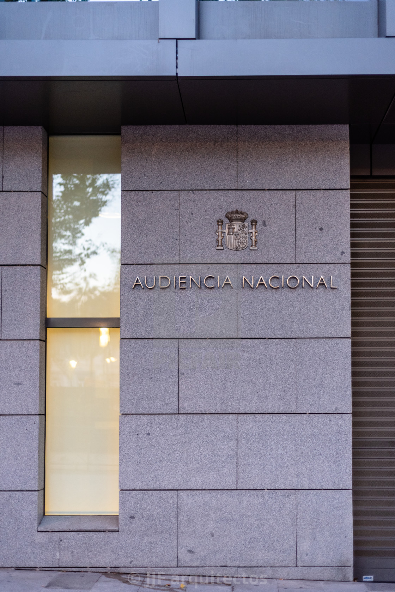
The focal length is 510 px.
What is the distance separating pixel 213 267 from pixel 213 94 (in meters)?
2.43

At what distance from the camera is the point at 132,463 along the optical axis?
736cm

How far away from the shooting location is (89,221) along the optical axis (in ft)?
26.6

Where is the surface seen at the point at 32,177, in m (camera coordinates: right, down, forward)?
(-2.51, -1.80, 7.81)

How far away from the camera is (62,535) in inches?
288

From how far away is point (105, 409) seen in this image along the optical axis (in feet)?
25.6

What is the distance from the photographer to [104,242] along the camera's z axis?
8.12 m

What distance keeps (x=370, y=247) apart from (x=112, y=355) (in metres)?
4.33

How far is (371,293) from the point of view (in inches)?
313

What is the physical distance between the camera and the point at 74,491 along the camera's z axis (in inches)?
304

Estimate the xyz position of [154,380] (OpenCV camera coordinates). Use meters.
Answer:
(-0.63, 1.23, 7.45)

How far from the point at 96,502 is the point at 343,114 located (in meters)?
6.81

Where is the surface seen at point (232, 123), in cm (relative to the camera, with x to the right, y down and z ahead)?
(53, -260, 775)

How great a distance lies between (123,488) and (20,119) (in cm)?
565

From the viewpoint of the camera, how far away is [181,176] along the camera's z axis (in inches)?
304

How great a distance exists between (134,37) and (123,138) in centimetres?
139

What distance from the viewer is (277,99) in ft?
23.6

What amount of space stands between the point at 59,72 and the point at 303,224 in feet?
13.1
